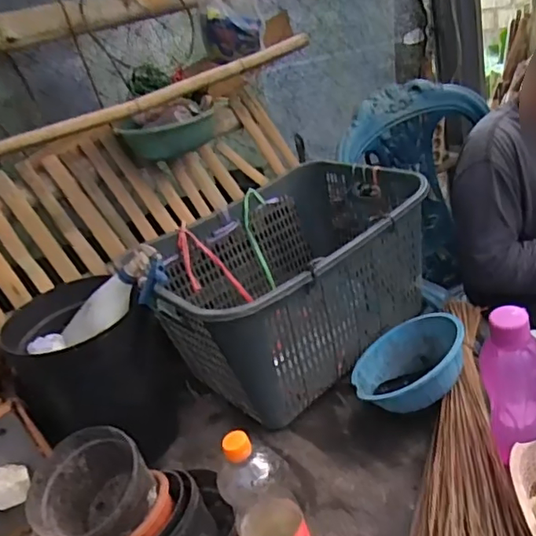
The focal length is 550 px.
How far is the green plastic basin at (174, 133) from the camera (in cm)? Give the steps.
Opposite edges: (115, 133), (217, 115)
True size ≈ 22.2 cm
Size in the image = √((217 − 115)² + (133 − 115)²) = 104 px
Depth = focal length × true size ÷ size in the image = 550 × 22.2 ÷ 104 = 117.4 cm
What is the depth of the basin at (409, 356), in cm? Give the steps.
Opposite edges: (355, 364), (463, 364)
True size ≈ 19.7 cm
Size in the image = 463 − 355 = 108 px
Depth = focal length × true size ÷ size in the image = 550 × 19.7 ÷ 108 = 100.3 cm
